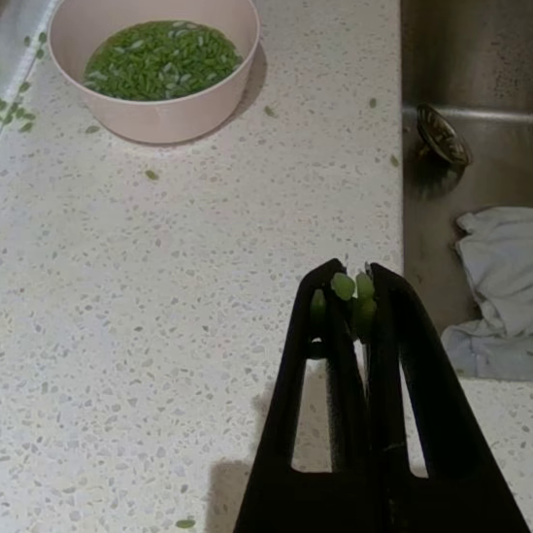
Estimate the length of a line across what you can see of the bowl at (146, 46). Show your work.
Real size: about 12.3 cm
Edges: (52, 17), (247, 77)
Apparent size = sqrt((247 - 52)^2 + (77 - 17)^2) = 204 px
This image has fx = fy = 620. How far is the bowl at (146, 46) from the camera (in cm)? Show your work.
Distance = focal length * real size / apparent size = 620 * 12.3 / 204 = 37.4 cm
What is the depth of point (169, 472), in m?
0.305
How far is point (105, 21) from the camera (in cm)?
38.8
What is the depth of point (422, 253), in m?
0.624
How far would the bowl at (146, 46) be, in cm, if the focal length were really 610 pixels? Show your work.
Distance = focal length * real size / apparent size = 610 * 12.3 / 204 = 36.8 cm
